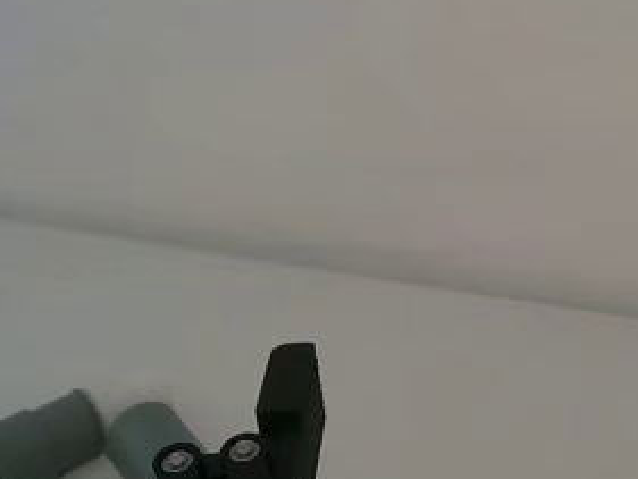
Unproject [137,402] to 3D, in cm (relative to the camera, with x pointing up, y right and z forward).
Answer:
(-6.7, -7.3, 38.1)

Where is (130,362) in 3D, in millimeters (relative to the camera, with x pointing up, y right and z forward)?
(-53, -80, 405)

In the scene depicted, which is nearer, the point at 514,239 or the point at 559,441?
the point at 559,441

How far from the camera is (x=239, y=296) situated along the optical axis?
0.448 metres

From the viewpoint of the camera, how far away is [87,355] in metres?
0.411

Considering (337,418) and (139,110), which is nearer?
(337,418)

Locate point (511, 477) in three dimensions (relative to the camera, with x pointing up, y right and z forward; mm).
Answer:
(-90, 73, 329)

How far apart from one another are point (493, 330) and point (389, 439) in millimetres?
88

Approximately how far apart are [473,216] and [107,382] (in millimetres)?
181

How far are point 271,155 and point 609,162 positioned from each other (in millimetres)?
168

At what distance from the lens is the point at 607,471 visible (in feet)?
1.079

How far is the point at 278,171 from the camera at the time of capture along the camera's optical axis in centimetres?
46.3

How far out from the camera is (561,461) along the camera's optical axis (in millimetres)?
334

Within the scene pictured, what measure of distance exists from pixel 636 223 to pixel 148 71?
249 mm

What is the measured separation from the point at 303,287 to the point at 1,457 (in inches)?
6.55

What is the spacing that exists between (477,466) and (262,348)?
0.118 metres

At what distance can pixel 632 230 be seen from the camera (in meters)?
0.402

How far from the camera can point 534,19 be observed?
0.371 meters

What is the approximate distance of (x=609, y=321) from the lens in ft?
1.359

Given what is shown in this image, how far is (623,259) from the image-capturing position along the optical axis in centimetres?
41.2

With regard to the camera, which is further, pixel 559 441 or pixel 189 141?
pixel 189 141
